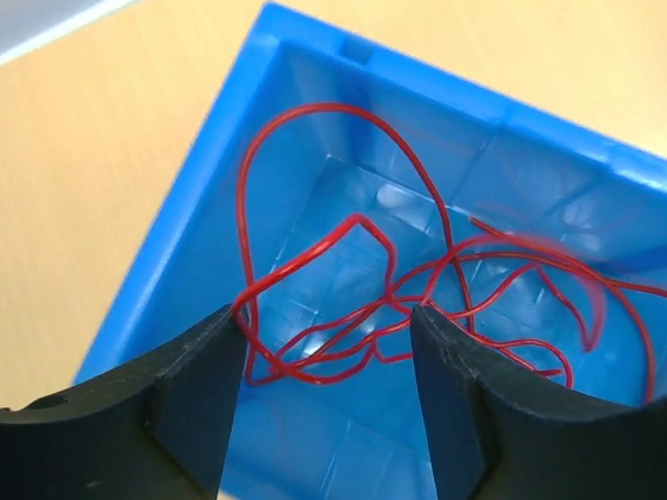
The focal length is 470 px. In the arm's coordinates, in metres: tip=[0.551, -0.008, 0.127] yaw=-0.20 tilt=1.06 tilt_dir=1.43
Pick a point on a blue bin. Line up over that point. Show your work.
Blue bin: pixel (331, 460)
Going straight down, the gripper lands at: (356, 324)
Error right in the image ≈ -0.010 m
Error up in the image ≈ -0.063 m
Image right, in the arm's axes = (cos(yaw), sin(yaw)) = (cos(-0.20), sin(-0.20)) = (0.980, -0.199)
Image up, in the arm's axes = (-sin(yaw), cos(yaw)) = (0.199, 0.980)
Move = error right × image right + error up × image up = -0.010 × (0.980, -0.199) + (-0.063) × (0.199, 0.980) = (-0.022, -0.060) m
Target = tip + move = (0.551, -0.008) + (-0.022, -0.060) = (0.529, -0.068) m
Distance to move = √((-0.022)² + (-0.060)²) = 0.064 m
Lined up before moving (within 0.02 m)? 0.064 ≥ 0.02, so no
